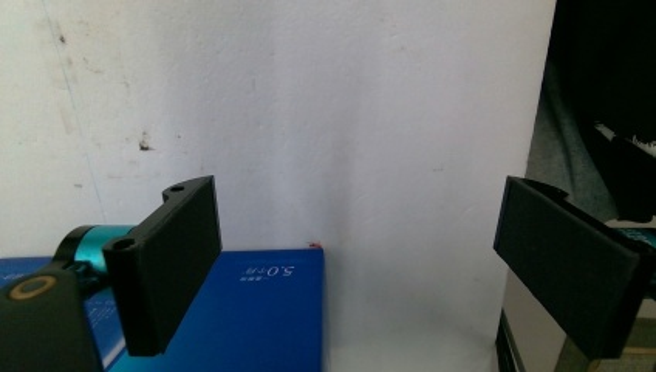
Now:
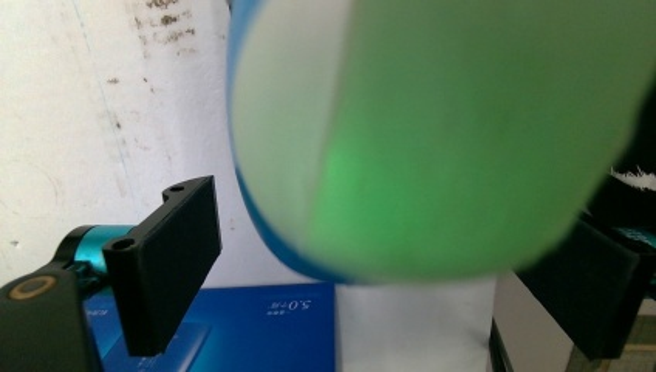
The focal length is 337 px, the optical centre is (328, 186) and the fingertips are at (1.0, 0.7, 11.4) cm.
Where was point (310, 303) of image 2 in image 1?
[293, 269]
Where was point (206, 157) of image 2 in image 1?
[173, 85]
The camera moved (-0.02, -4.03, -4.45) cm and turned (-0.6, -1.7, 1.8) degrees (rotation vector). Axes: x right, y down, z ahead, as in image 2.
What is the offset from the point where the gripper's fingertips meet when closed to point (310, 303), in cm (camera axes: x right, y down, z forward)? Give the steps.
In image 1: (293, 269)
Lens distortion: small
Corrected for the turn = (293, 269) rotated by (0.6, 1.7, -1.8) degrees = (306, 266)
Parallax in y = 266 - 303 = -37 px
Pixels from centre = 266 - 186 = 80 px
Depth = (focal length * move down - pixels from centre * move ahead) / parallax = (337 * (-4.03) - 80 * (-4.45)) / (-37) = (-1358.11 - (-356)) / (-37) = -1002.11 / (-37) = 27.1 cm
Right of the camera = (x - centre x) * depth / focal length = (310 - 328) * 27.1 / 337 = -1.4 cm
Down from the camera = (y - centre y) * depth / focal length = (303 - 186) * 27.1 / 337 = 9.4 cm
From the fingertips = (right, down, depth) - fingertips = (-1.4, 9.4, 27.1) - (1.0, 0.7, 11.4) = (-2.4, 8.7, 15.7) cm
Would the fingertips close on that exact spot? no
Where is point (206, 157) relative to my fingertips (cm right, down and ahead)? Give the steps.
In image 1: (173, 85)
Lens distortion: small
Corrected for the turn = (173, 85) rotated by (0.6, 1.7, -1.8) degrees = (181, 87)
Parallax in y = 87 - 157 = -70 px
Pixels from centre = 87 - 186 = -99 px
Depth = (focal length * move down - pixels from centre * move ahead) / parallax = (337 * (-4.03) - (-99) * (-4.45)) / (-70) = (-1358.11 - 440.55) / (-70) = -1798.66 / (-70) = 25.7 cm
Right of the camera = (x - centre x) * depth / focal length = (206 - 328) * 25.7 / 337 = -9.3 cm
Down from the camera = (y - centre y) * depth / focal length = (157 - 186) * 25.7 / 337 = -2.2 cm
From the fingertips = (right, down, depth) - fingertips = (-9.3, -2.2, 25.7) - (1.0, 0.7, 11.4) = (-10.3, -2.9, 14.3) cm
Would the fingertips close on that exact spot? no
